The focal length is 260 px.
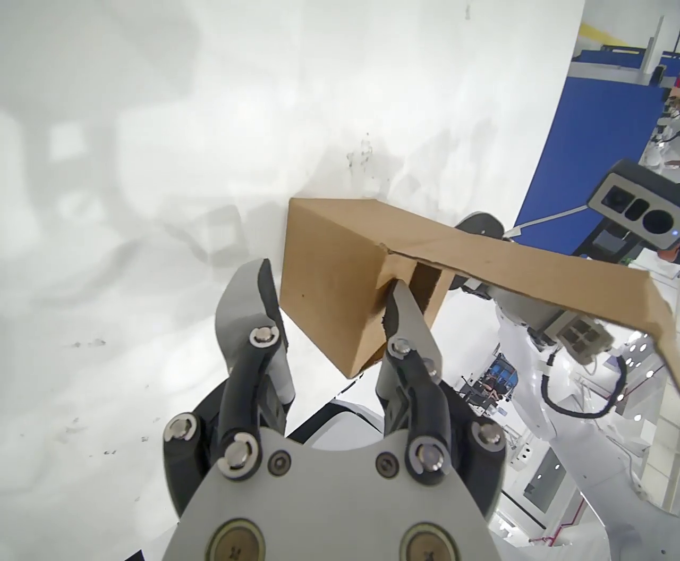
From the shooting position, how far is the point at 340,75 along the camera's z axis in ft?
0.45

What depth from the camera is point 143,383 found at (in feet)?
0.49

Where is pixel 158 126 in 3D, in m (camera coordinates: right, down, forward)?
(-0.070, -0.065, 0.098)

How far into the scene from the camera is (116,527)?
0.619 ft

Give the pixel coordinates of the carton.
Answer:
[330,275]

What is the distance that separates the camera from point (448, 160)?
9.43 inches

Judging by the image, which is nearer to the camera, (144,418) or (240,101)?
(240,101)

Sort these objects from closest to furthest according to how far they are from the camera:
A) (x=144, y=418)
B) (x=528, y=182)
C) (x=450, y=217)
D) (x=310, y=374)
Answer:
1. (x=144, y=418)
2. (x=310, y=374)
3. (x=450, y=217)
4. (x=528, y=182)

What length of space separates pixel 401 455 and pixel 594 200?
241 millimetres

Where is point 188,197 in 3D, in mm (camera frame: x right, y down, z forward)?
(-68, -43, 119)

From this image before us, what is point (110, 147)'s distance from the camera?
0.302 feet

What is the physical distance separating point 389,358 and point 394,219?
0.10 metres

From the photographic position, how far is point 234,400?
69 millimetres

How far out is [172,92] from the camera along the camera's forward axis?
0.10 meters

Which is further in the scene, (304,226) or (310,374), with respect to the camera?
(310,374)

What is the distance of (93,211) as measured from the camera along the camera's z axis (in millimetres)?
98

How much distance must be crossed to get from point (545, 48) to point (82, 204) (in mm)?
444

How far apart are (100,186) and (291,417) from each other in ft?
0.90
